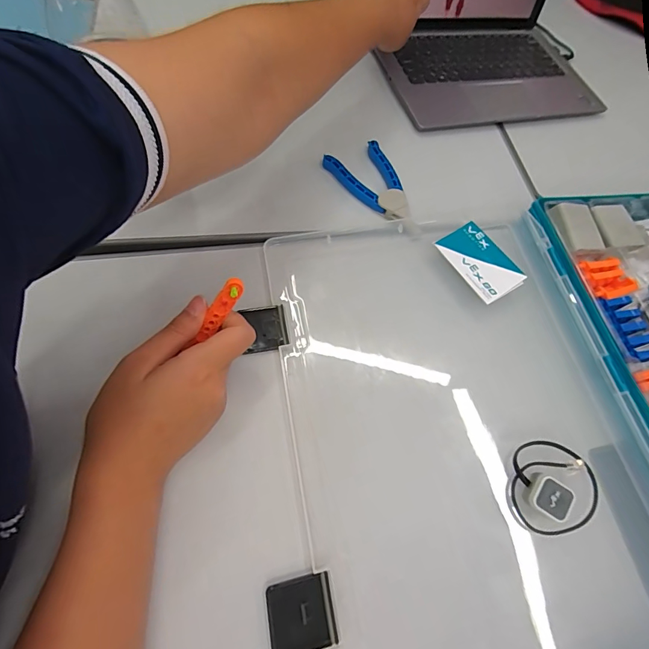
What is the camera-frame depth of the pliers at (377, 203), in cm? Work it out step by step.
Edges: (327, 154), (395, 220)
True size parallel to the image plane ≈ 10.2 cm
Apparent size = sqrt((395 - 327)^2 + (220 - 154)^2) = 95 px
Focal length ≈ 400 px
Distance = focal length * true size / apparent size = 400 * 10.2 / 95 = 42.9 cm
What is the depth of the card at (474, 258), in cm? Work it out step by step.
Edges: (454, 231), (508, 293)
True size parallel to the image plane ≈ 7.7 cm
Apparent size = sqrt((508 - 454)^2 + (293 - 231)^2) = 82 px
Distance = focal length * true size / apparent size = 400 * 7.7 / 82 = 37.6 cm
